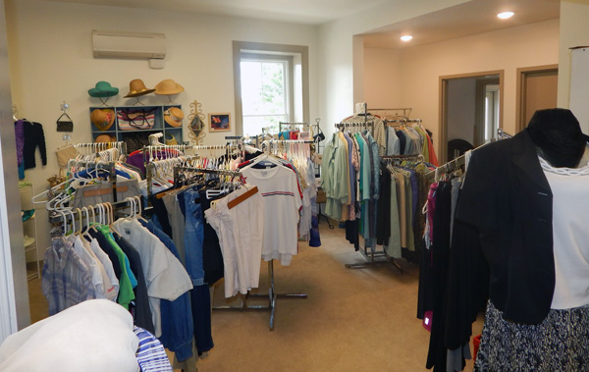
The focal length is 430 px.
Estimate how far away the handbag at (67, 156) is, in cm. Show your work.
Opposite edges: (56, 159), (77, 153)
Actual size ≈ 24.4 cm
Size in the image = √((77 - 56)² + (159 - 153)²) = 22 px
Distance from the camera = focal length · actual size / size in the image = 430 · 24.4 / 22 = 476.9 cm
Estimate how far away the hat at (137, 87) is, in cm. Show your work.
Opposite edges: (124, 98), (154, 89)
Actual size ≈ 37.3 cm
Size in the image = √((154 - 124)² + (98 - 89)²) = 31 px
Distance from the camera = focal length · actual size / size in the image = 430 · 37.3 / 31 = 517.4 cm
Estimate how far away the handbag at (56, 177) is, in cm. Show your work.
Opposite edges: (47, 181), (66, 170)
Actual size ≈ 23.7 cm
Size in the image = √((66 - 47)² + (181 - 170)²) = 22 px
Distance from the camera = focal length · actual size / size in the image = 430 · 23.7 / 22 = 463.2 cm
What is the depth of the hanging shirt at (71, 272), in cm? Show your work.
Opposite edges: (54, 238), (72, 305)
Actual size ≈ 27.4 cm
Size in the image = √((72 - 54)² + (305 - 238)²) = 69 px
Distance from the camera = focal length · actual size / size in the image = 430 · 27.4 / 69 = 170.8 cm
